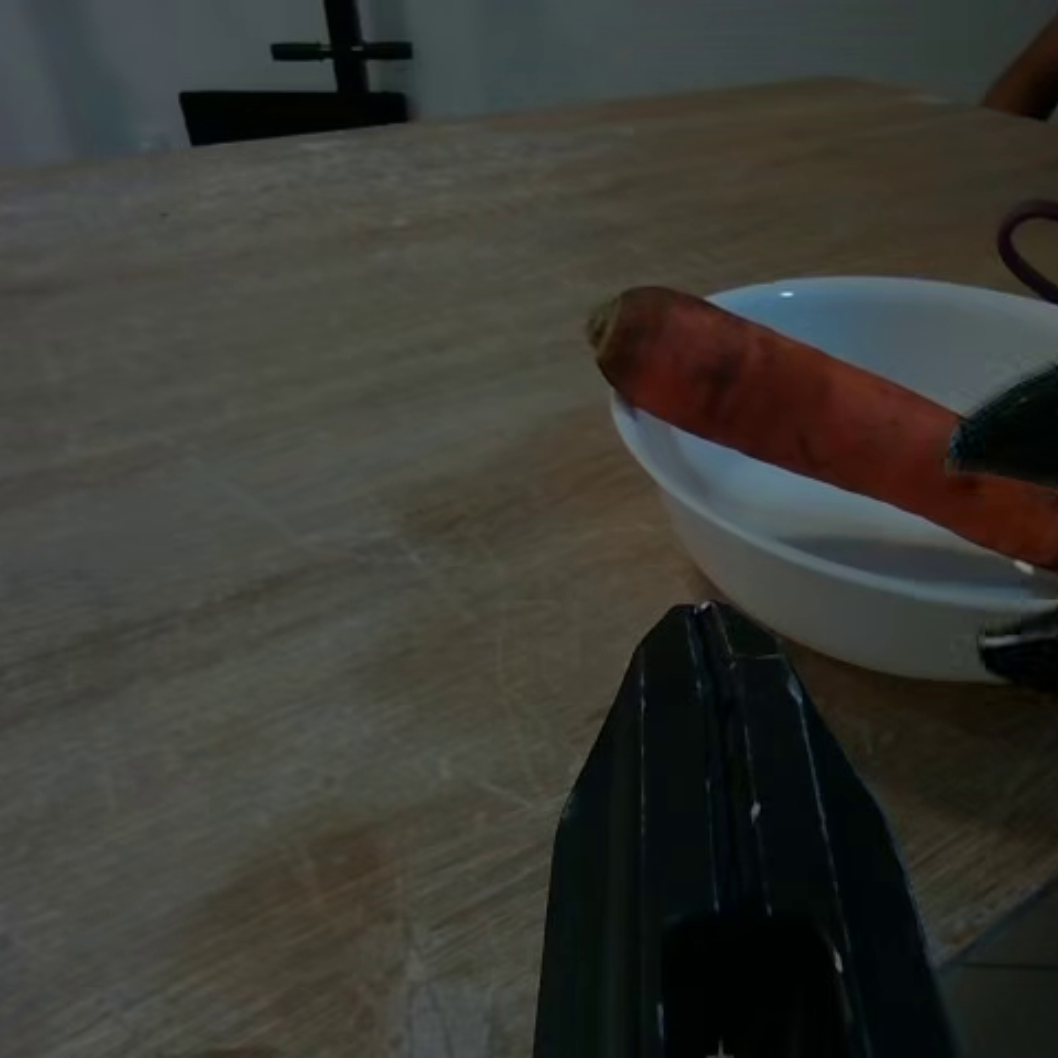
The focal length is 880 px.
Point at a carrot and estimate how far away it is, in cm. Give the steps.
Position in the image: (713, 373)
Opposite edges: (843, 488), (889, 381)
Size in the image = sqrt((889 - 843)**2 + (488 - 381)**2) = 116 px
True size ~ 2.7 cm
Depth = focal length * true size / size in the image = 880 * 2.7 / 116 = 20.5 cm
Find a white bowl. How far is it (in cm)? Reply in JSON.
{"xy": [856, 578], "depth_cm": 16.4}
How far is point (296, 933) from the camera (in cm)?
15.3
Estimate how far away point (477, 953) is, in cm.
15.2
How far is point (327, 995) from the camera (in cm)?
14.5
